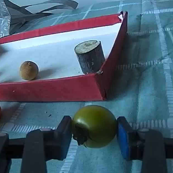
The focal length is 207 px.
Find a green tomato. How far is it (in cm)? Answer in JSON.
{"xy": [95, 126], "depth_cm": 12.6}
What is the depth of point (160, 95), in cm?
20.1
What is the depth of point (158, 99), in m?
0.197
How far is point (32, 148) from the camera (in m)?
0.076
